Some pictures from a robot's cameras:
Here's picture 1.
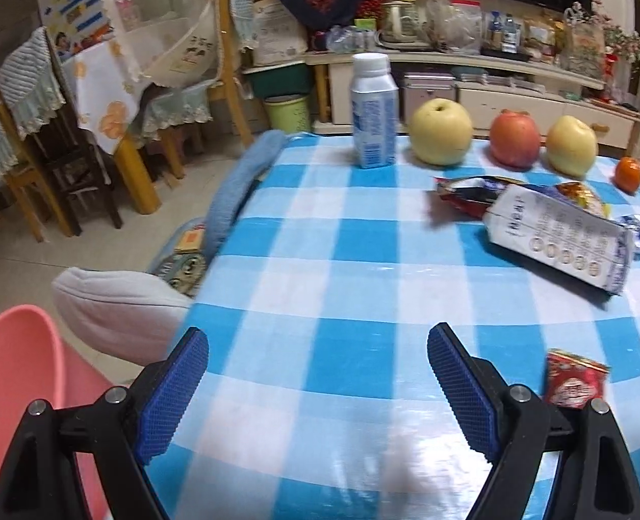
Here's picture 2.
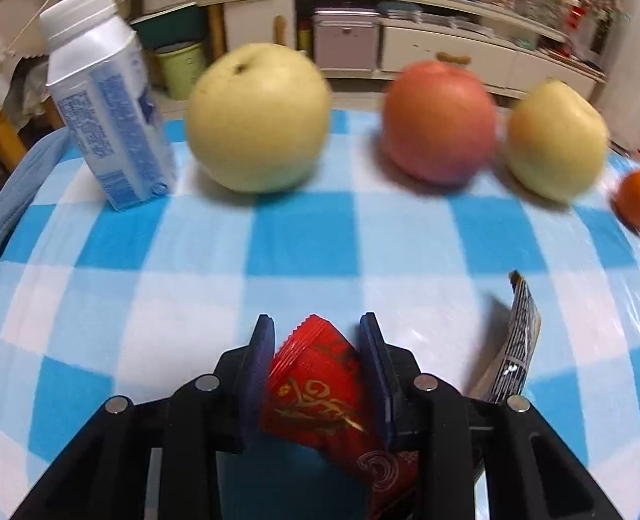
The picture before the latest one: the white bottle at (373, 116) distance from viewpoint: 31.4 centimetres
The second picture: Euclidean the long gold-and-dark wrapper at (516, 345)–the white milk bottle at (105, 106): 20.9 centimetres
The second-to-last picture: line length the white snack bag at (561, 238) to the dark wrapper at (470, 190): 9.4 centimetres
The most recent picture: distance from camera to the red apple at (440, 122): 13.9 centimetres
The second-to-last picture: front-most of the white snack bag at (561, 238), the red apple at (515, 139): the white snack bag
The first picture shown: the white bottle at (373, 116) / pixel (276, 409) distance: 29.8 centimetres
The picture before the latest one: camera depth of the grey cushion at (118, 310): 25.5 centimetres
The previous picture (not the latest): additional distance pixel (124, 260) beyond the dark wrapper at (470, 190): 78.6 centimetres
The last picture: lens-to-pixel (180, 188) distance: 18.0 centimetres
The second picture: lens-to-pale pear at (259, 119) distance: 13.1 centimetres
